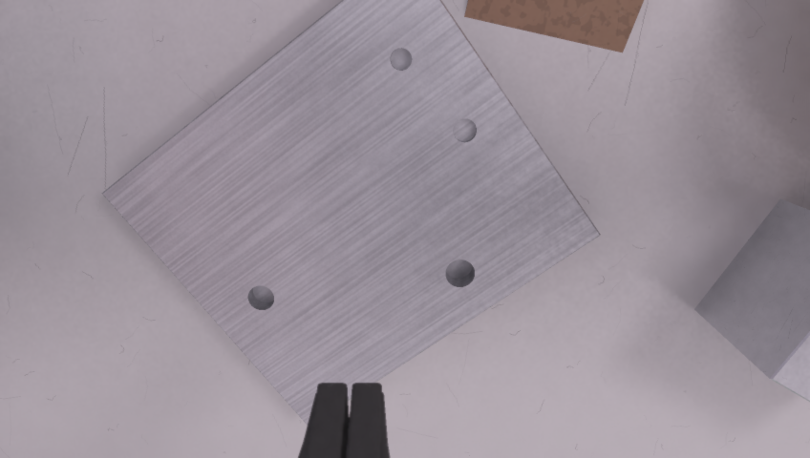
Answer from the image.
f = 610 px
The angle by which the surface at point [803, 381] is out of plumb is 90 deg.
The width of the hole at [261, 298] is 10 millimetres.
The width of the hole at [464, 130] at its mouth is 8 millimetres.
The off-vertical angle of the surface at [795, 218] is 0 deg.
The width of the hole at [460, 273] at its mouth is 11 millimetres.
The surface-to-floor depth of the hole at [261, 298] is 7 millimetres.
